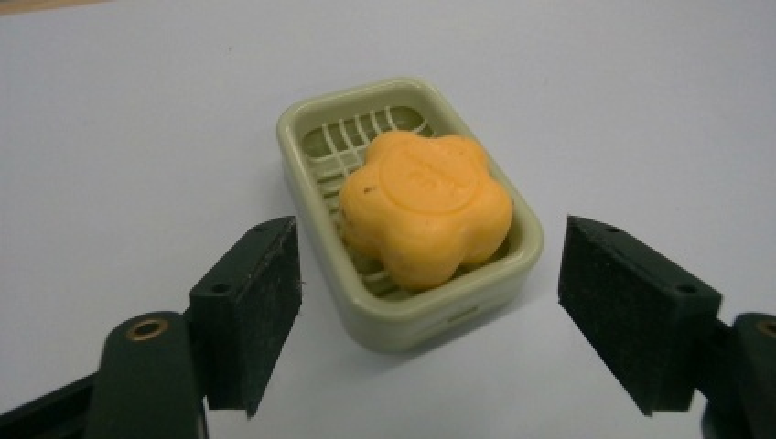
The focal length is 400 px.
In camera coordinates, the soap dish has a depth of 203 millimeters.
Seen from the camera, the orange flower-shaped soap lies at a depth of 146 millimeters.
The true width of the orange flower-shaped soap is 63 millimeters.
